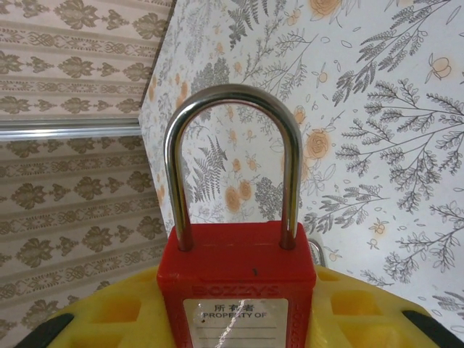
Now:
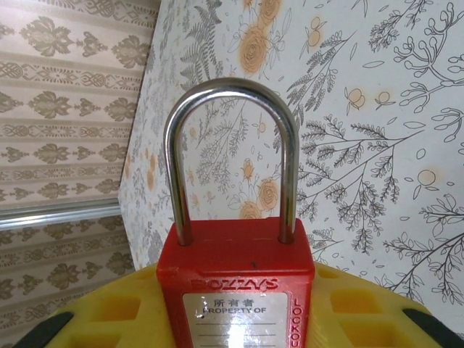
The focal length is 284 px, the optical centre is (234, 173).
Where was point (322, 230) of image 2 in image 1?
[369, 186]
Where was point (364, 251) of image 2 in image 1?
[408, 210]
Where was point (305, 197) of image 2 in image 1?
[358, 154]
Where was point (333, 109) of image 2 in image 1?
[411, 73]
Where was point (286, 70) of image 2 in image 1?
[365, 21]
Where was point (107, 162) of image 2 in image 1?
[130, 81]
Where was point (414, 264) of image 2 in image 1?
[455, 228]
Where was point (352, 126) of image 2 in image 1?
[428, 95]
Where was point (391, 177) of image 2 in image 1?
[457, 151]
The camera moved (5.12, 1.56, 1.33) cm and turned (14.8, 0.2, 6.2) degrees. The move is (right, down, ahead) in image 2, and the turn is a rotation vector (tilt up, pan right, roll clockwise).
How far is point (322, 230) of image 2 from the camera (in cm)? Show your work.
Match in image 1: (369, 186)
Lens distortion: small
With the camera's turn undone = (369, 186) rotated by (-14.8, -0.2, -6.2) degrees = (378, 246)
Shift in x = 378 - 322 = 56 px
Pixels from centre = 378 - 234 = 144 px
Depth = (focal length × move right - pixels from centre × move ahead) / shift = (284 × 5.12 - 144 × 1.33) / 56 = (1454.08 - 191.52) / 56 = 1262.56 / 56 = 22.5 cm
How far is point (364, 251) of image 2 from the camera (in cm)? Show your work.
Match in image 1: (408, 210)
Lens distortion: small
With the camera's turn undone = (408, 210) rotated by (-14.8, -0.2, -6.2) degrees = (425, 268)
Shift in x = 425 - 364 = 61 px
Pixels from centre = 425 - 234 = 191 px
Depth = (focal length × move right - pixels from centre × move ahead) / shift = (284 × 5.12 - 191 × 1.33) / 61 = (1454.08 - 254.03) / 61 = 1200.05 / 61 = 19.7 cm
